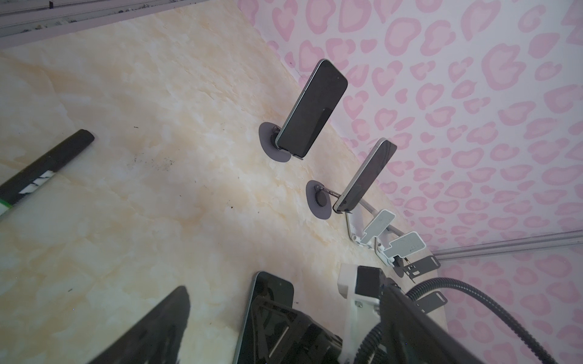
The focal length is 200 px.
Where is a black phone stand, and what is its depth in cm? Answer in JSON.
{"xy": [270, 129], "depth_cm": 41.5}
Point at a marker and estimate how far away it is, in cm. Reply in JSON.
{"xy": [61, 157], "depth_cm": 18.4}
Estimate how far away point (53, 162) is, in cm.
17.8
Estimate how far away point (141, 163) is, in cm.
23.7
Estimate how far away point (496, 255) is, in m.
0.745
